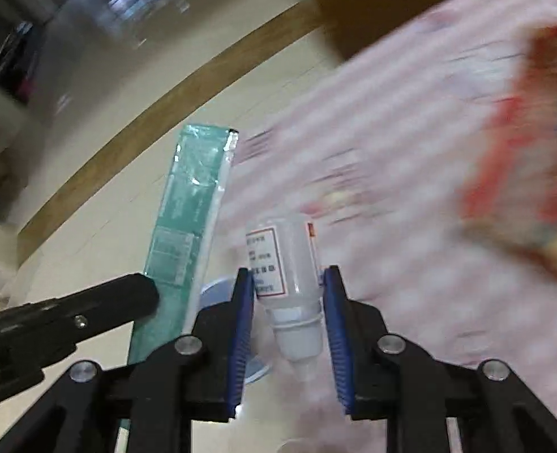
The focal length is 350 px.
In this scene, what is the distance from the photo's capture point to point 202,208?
163 millimetres

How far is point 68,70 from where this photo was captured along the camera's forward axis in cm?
240.2

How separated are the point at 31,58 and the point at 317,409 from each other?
4.652m

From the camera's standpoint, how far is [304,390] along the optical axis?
0.196 metres

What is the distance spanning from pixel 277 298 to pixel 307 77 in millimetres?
1291

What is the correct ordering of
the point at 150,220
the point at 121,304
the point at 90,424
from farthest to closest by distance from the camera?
the point at 150,220, the point at 121,304, the point at 90,424

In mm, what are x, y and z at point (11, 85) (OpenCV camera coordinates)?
(-2701, -1316, 2517)

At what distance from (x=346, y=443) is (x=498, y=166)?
0.623ft

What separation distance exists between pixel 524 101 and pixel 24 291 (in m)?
2.123

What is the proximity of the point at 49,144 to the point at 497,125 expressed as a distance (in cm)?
254.2

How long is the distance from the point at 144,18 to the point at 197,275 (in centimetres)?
269.5

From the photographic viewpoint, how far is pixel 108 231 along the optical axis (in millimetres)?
1378

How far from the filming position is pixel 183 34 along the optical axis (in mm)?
1776

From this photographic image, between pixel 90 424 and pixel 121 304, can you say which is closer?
pixel 90 424

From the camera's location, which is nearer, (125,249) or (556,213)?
(556,213)

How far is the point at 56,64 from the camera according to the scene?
265.5cm

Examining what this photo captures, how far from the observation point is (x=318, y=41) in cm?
131.5

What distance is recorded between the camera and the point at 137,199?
4.497 ft

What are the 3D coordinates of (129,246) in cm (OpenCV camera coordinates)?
(-58.6, 9.0, 129.2)

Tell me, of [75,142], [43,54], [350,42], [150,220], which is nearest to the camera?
[350,42]

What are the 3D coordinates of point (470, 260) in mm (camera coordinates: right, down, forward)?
(113, 22, 184)

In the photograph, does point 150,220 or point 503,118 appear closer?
point 503,118

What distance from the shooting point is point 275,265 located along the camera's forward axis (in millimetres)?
121
